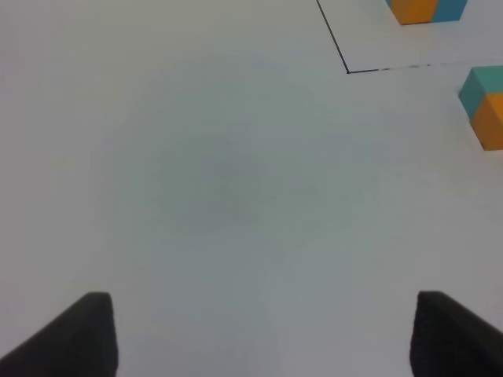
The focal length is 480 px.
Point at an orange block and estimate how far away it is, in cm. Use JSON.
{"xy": [488, 118], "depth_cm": 46.2}
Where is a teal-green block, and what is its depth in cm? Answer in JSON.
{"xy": [484, 80], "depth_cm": 47.4}
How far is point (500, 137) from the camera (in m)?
0.453
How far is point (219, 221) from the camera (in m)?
0.418
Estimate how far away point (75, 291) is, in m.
0.380
